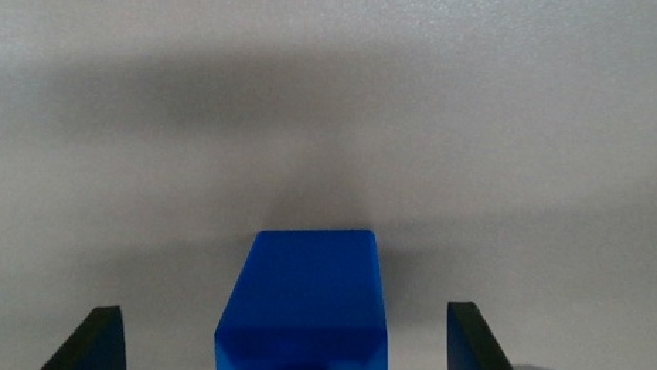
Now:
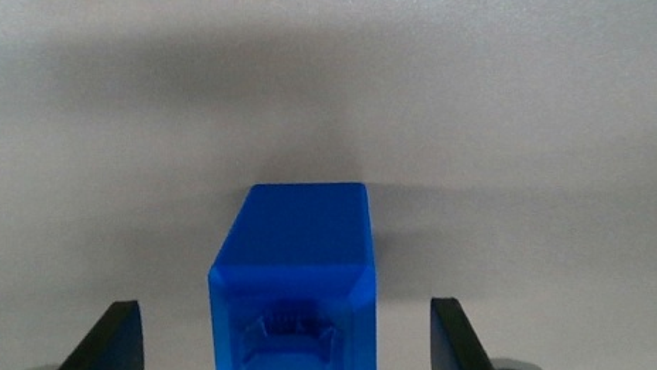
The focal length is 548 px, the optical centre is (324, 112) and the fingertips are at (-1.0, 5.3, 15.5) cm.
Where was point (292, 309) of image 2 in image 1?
out of view
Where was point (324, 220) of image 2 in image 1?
[333, 272]
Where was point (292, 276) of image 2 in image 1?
[301, 338]
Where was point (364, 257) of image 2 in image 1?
[374, 316]
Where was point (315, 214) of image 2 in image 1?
[323, 265]
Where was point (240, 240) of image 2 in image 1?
[247, 295]
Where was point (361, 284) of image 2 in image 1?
[372, 345]
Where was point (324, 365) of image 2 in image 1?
out of view
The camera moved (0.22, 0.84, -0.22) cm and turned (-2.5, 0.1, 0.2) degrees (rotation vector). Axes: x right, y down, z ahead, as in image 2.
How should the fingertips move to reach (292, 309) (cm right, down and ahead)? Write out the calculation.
In image 1: out of view, so can't triangulate
Depth: about 14.9 cm
Right of the camera = (x - centre x) * depth / focal length = (292 - 324) * 14.9 / 548 = -0.9 cm
Down from the camera = (y - centre y) * depth / focal length = (309 - 112) * 14.9 / 548 = 5.4 cm
From the fingertips = (right, down, depth) - fingertips = (-0.9, 5.4, 14.9) - (-1.0, 5.3, 15.5) = (0.1, 0.1, -0.6) cm
Between the fingers? yes
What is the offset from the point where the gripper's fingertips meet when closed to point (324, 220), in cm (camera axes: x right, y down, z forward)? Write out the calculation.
In image 1: (333, 272)
Lens distortion: small
Corrected for the turn = (333, 272) rotated by (2.5, -0.1, -0.2) degrees = (332, 246)
Disparity in y = 246 - 220 = 26 px
Pixels from centre = 246 - 112 = 134 px
Depth = (focal length * move down - pixels from centre * move ahead) / disparity = (548 * 0.84 - 134 * (-0.22)) / 26 = (460.32 - (-29.48)) / 26 = 489.8 / 26 = 18.8 cm
Right of the camera = (x - centre x) * depth / focal length = (324 - 324) * 18.8 / 548 = 0.0 cm
Down from the camera = (y - centre y) * depth / focal length = (220 - 112) * 18.8 / 548 = 3.7 cm
From the fingertips = (right, down, depth) - fingertips = (0.0, 3.7, 18.8) - (-1.0, 5.3, 15.5) = (1.0, -1.6, 3.3) cm
Between the fingers? no
